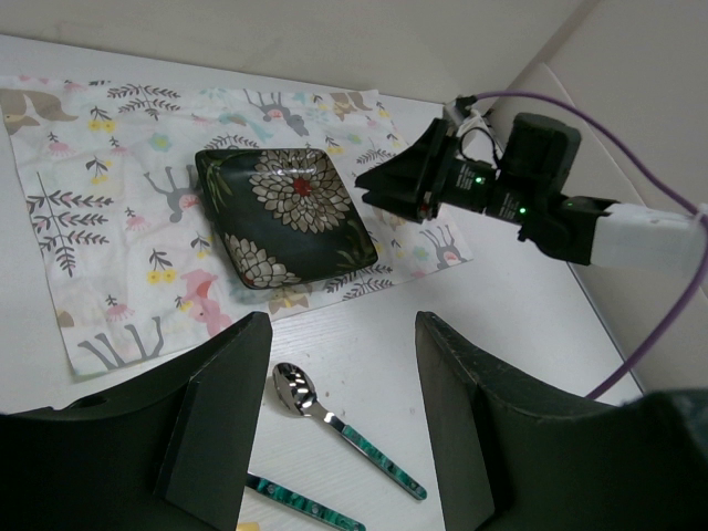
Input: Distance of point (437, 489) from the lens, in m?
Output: 0.47 meters
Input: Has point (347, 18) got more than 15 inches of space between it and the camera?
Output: yes
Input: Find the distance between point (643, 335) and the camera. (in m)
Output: 0.78 meters
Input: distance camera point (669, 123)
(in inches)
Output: 28 inches
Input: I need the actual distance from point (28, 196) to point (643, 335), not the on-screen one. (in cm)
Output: 93 centimeters
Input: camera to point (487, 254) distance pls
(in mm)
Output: 715 millimeters
